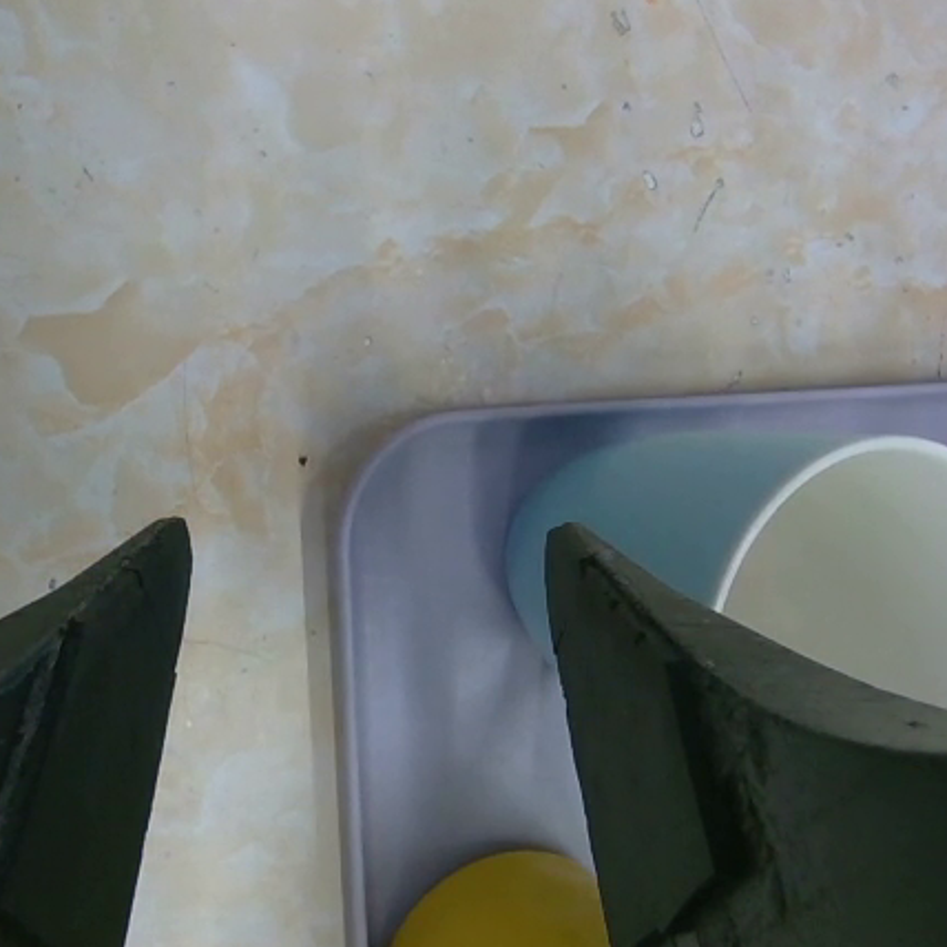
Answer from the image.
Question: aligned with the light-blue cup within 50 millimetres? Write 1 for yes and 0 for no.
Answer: 0

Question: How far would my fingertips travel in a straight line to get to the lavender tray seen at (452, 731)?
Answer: about 122 millimetres

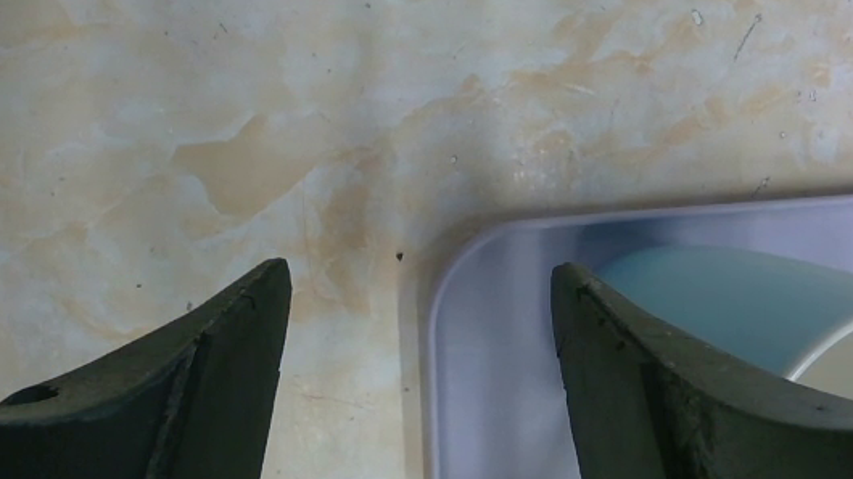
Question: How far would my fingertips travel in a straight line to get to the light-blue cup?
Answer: about 80 millimetres

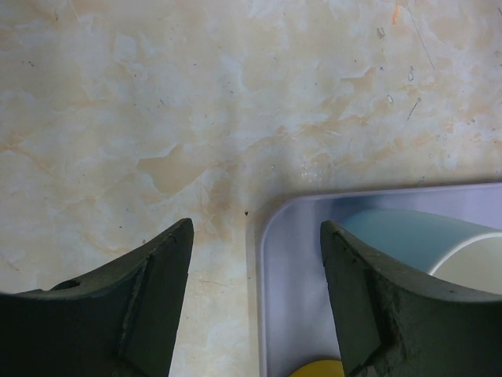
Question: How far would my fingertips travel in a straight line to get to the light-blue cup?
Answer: about 90 millimetres

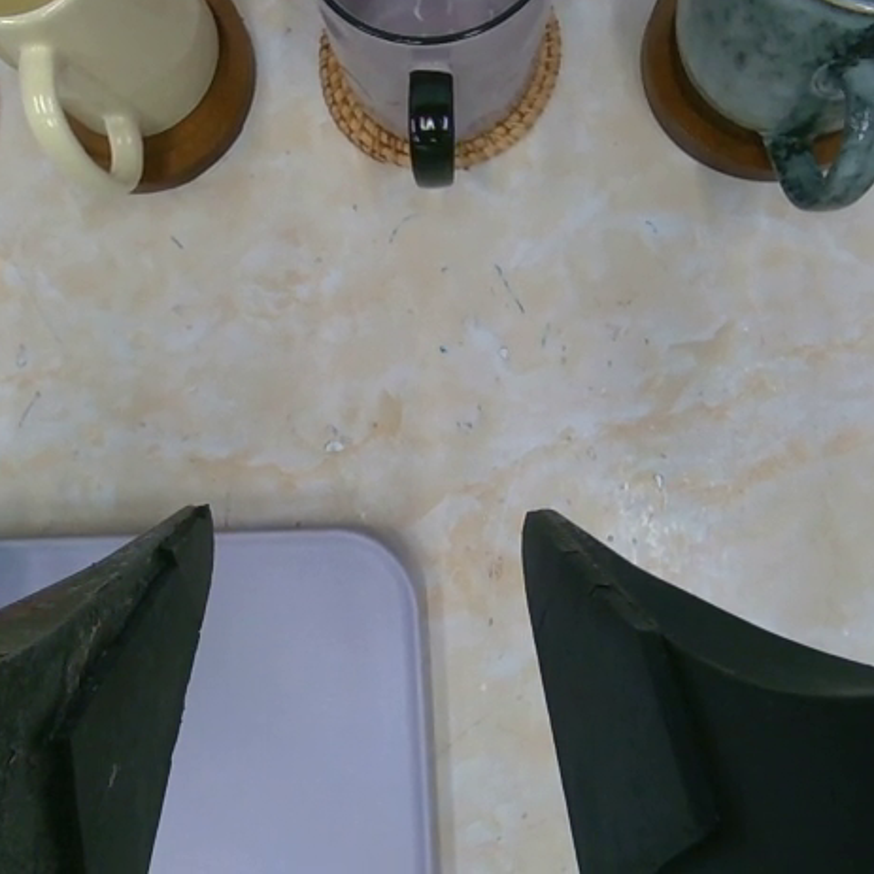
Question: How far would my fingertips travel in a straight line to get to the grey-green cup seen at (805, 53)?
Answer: about 216 millimetres

